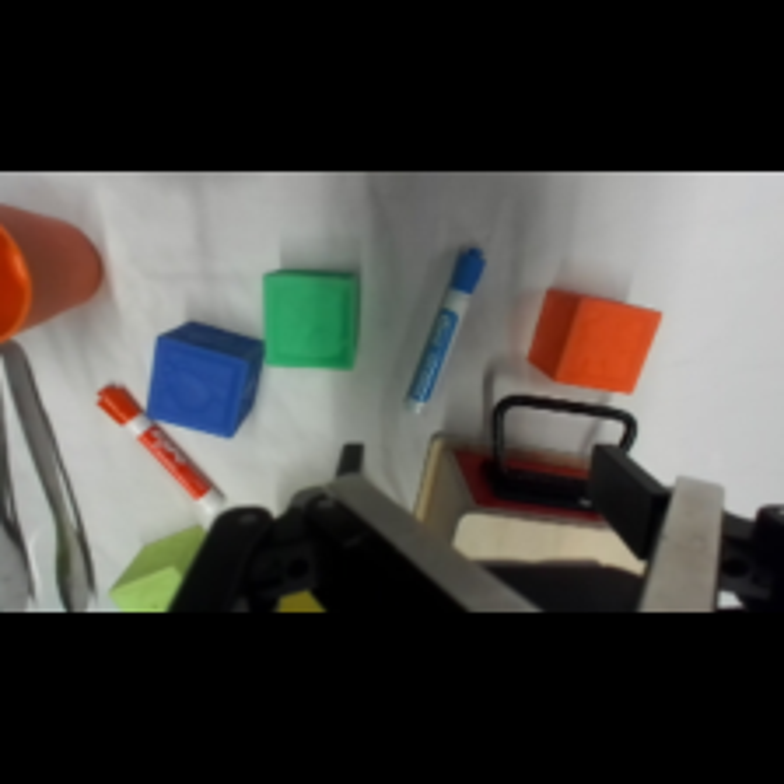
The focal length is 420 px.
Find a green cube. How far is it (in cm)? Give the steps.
Position in the image: (313, 320)
Opposite edges: (269, 317), (360, 322)
Apparent size = sqrt((360 - 269)**2 + (322 - 317)**2) = 91 px
Physical size ~ 5.4 cm
Distance from the camera = focal length * physical size / apparent size = 420 * 5.4 / 91 = 24.9 cm
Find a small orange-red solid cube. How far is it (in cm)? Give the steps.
Position in the image: (579, 341)
Opposite edges: (582, 387), (603, 302)
Apparent size = sqrt((603 - 582)**2 + (387 - 302)**2) = 88 px
Physical size ~ 5.4 cm
Distance from the camera = focal length * physical size / apparent size = 420 * 5.4 / 88 = 25.8 cm
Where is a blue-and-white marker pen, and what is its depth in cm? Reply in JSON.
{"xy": [470, 267], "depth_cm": 28.4}
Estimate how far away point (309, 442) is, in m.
0.335
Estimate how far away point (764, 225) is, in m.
0.295
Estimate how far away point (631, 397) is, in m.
0.332
